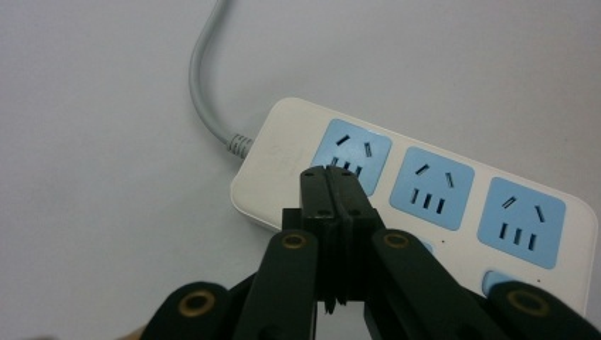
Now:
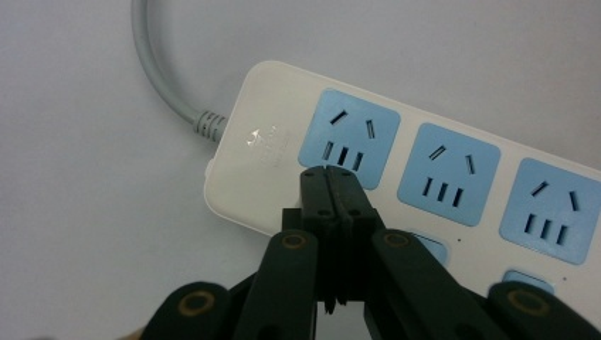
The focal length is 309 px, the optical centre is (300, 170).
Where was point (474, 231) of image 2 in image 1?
[455, 235]
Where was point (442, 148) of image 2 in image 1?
[426, 166]
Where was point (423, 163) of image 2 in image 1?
[410, 177]
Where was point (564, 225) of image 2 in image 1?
[534, 234]
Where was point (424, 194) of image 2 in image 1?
[412, 202]
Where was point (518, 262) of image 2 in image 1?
[496, 264]
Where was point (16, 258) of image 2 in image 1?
[58, 250]
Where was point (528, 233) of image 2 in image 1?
[502, 238]
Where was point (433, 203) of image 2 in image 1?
[419, 209]
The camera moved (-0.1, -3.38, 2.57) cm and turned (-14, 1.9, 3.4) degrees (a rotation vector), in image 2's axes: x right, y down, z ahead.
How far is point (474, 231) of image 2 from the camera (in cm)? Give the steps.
Same point in image 1: (455, 235)
Lens distortion: small
Corrected for the turn = (455, 235) rotated by (14, -1.9, -3.4) degrees = (441, 150)
Disparity in y = 150 - 231 = -81 px
Pixels from centre = 150 - 170 = -20 px
Depth = (focal length · move down - pixels from centre · move ahead) / disparity = (309 · (-3.38) - (-20) · 2.57) / (-81) = (-1044.42 - (-51.4)) / (-81) = -993.02 / (-81) = 12.3 cm
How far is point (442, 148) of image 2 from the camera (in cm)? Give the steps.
Same point in image 1: (426, 166)
Lens distortion: small
Corrected for the turn = (426, 166) rotated by (14, -1.9, -3.4) degrees = (416, 82)
Disparity in y = 82 - 148 = -66 px
Pixels from centre = 82 - 170 = -88 px
Depth = (focal length · move down - pixels from centre · move ahead) / disparity = (309 · (-3.38) - (-88) · 2.57) / (-66) = (-1044.42 - (-226.16)) / (-66) = -818.26 / (-66) = 12.4 cm
